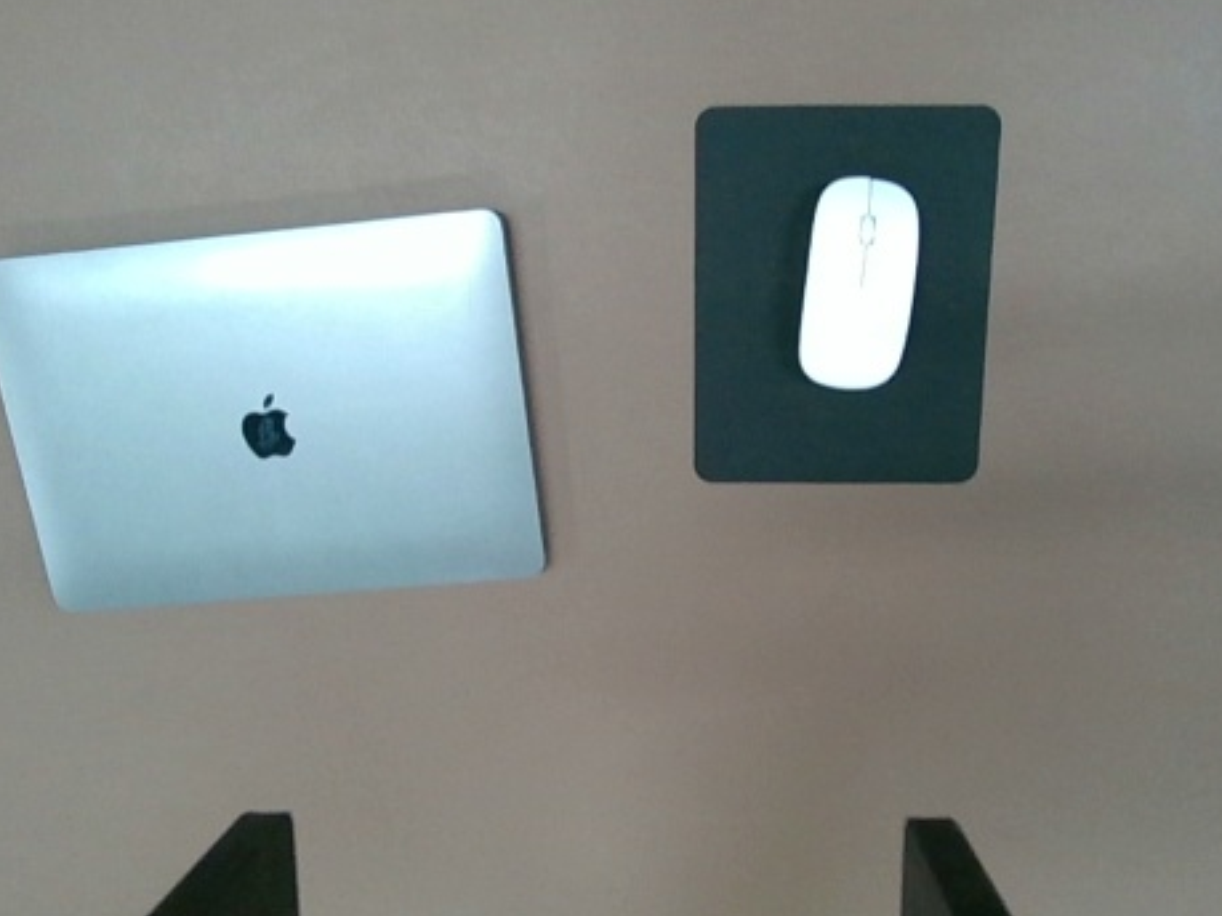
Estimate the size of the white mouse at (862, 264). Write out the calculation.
True span ≈ 11.3 cm
Edge pixels: (846, 390), (873, 179)
Span in the image = √((873 - 846)² + (390 - 179)²) = 213 px
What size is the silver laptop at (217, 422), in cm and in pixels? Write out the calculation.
True span ≈ 30.7 cm
Edge pixels: (15, 443), (523, 391)
Span in the image = √((523 - 15)² + (443 - 391)²) = 511 px
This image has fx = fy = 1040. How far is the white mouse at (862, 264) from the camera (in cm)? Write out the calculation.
Depth = focal length · true span / span in the image = 1040 · 11.3 / 213 = 55.2 cm
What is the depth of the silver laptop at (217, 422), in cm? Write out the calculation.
Depth = focal length · true span / span in the image = 1040 · 30.7 / 511 = 62.5 cm
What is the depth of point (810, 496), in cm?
60.8
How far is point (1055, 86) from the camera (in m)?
0.55
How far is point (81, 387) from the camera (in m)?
0.60
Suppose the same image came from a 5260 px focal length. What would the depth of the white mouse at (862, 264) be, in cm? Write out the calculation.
Depth = focal length · true span / span in the image = 5260 · 11.3 / 213 = 279.1 cm
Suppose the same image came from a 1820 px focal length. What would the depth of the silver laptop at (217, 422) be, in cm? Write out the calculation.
Depth = focal length · true span / span in the image = 1820 · 30.7 / 511 = 109.3 cm
